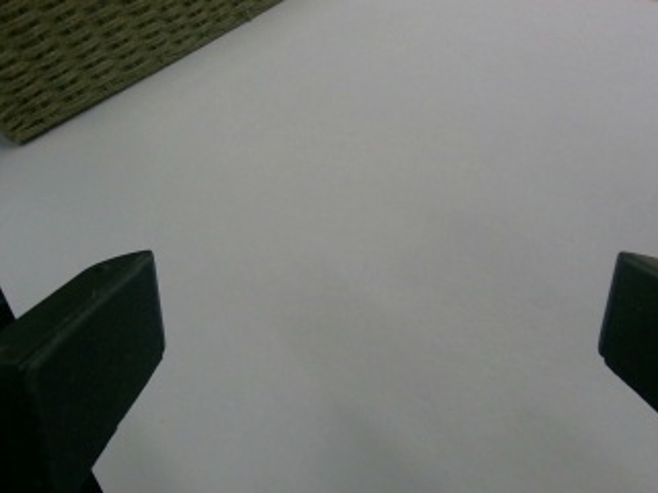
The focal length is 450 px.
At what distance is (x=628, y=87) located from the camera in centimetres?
30.3

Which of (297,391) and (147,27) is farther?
(147,27)

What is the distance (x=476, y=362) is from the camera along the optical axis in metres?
0.206

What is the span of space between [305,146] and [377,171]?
58 mm

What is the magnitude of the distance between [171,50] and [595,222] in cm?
36.5

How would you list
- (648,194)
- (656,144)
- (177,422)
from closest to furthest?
(177,422) < (648,194) < (656,144)

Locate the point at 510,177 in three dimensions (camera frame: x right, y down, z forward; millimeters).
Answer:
(111, -42, 269)

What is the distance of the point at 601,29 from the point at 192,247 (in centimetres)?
35.2

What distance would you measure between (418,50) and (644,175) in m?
0.197

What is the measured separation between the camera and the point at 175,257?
0.892 ft

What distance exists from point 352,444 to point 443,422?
40mm

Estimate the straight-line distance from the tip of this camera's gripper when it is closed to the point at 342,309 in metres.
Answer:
0.125

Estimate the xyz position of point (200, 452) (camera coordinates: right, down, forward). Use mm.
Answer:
(-58, 93, 202)

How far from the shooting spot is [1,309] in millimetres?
297

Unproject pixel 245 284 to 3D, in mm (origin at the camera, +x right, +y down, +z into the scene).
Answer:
(-47, 21, 253)

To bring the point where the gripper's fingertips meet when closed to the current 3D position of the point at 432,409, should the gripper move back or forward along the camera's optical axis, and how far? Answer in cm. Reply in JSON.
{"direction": "forward", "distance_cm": 8.4}

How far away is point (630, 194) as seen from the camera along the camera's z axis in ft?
0.818

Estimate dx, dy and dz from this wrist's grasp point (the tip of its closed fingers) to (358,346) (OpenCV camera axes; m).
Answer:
(0.004, 0.043, 0.108)

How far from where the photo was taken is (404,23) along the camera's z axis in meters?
0.393

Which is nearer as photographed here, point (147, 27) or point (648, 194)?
point (648, 194)

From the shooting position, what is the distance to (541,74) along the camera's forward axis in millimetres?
324

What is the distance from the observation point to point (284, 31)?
1.357 ft

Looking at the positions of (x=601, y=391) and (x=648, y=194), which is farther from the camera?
(x=648, y=194)

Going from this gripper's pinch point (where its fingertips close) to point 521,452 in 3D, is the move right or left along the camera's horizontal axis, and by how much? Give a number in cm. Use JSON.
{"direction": "right", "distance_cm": 6.8}

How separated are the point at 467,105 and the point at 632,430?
0.223 metres

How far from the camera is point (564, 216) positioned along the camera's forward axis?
24.7 centimetres

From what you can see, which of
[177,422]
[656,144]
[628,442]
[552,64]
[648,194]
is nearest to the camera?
[628,442]
